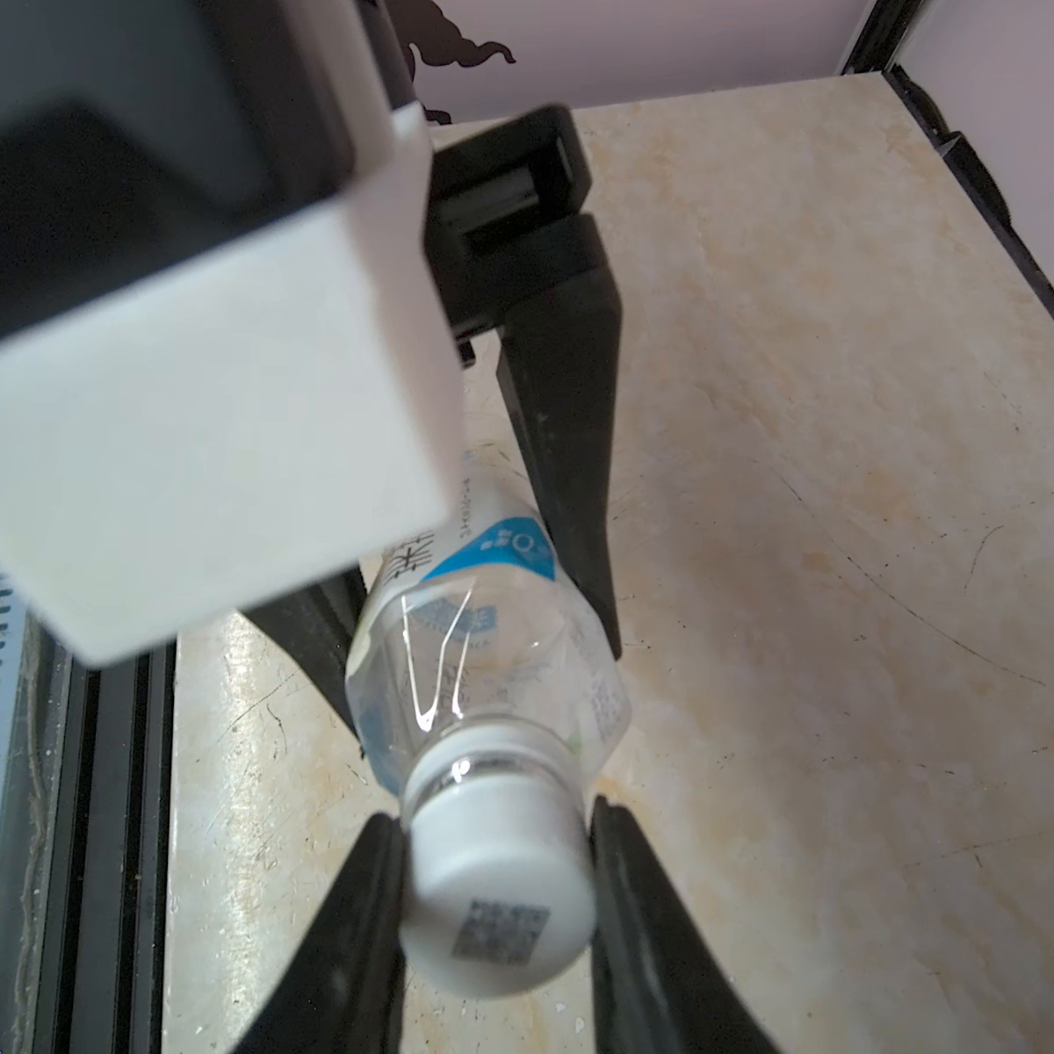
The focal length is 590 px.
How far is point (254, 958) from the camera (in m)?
0.311
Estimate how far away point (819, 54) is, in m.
0.655
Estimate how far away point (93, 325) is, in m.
0.032
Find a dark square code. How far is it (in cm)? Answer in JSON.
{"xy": [496, 929], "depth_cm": 8.5}
